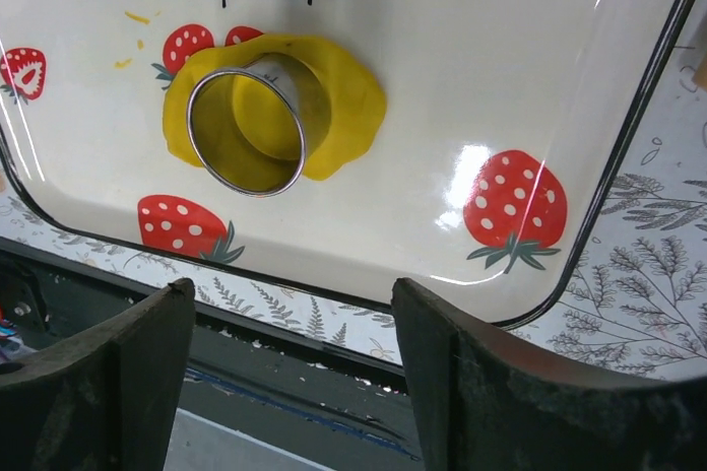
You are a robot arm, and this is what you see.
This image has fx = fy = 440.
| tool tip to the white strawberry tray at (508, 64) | 5.1 inches |
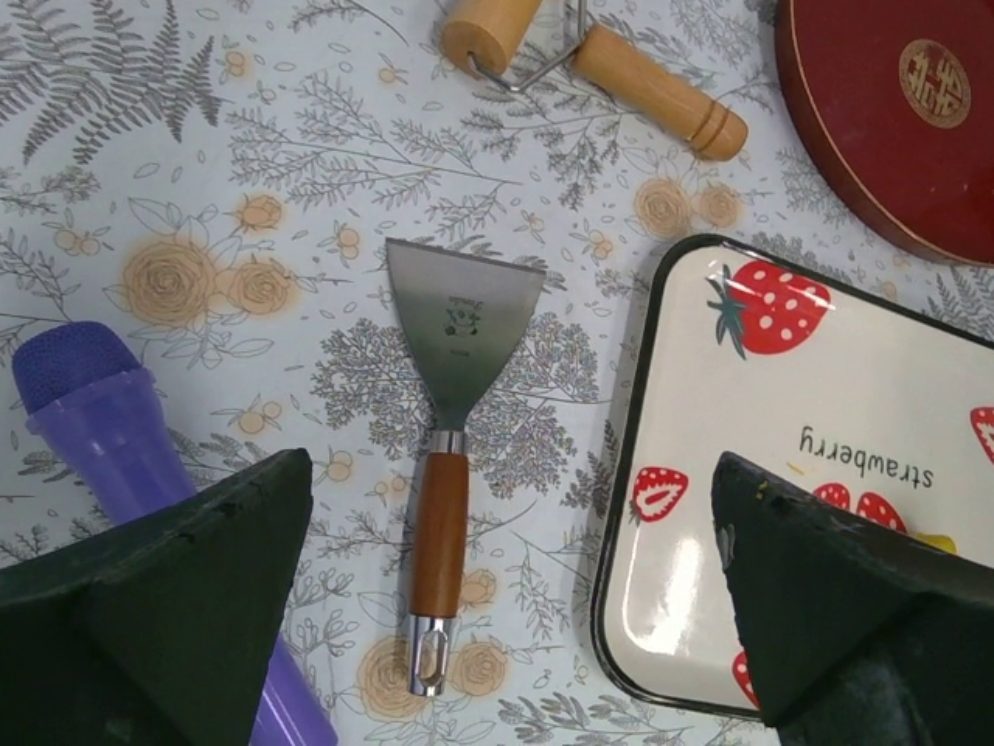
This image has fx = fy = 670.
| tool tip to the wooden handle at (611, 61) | 12.4 inches |
